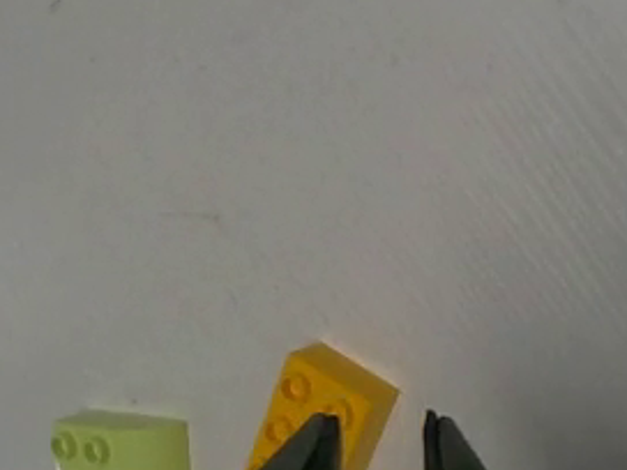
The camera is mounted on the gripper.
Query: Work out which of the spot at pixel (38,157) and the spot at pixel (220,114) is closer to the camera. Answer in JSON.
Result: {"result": "spot at pixel (220,114)"}
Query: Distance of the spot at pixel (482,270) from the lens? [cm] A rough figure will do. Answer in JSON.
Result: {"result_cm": 26}
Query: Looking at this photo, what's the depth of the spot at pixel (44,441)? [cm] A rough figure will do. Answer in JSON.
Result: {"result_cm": 37}
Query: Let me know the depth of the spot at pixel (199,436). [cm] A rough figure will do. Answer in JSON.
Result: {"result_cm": 32}
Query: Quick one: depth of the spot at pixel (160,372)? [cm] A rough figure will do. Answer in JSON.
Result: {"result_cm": 33}
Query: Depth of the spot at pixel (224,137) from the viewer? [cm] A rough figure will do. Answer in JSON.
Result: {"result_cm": 31}
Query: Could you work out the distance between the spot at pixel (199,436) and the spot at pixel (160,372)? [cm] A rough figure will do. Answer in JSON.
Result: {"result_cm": 3}
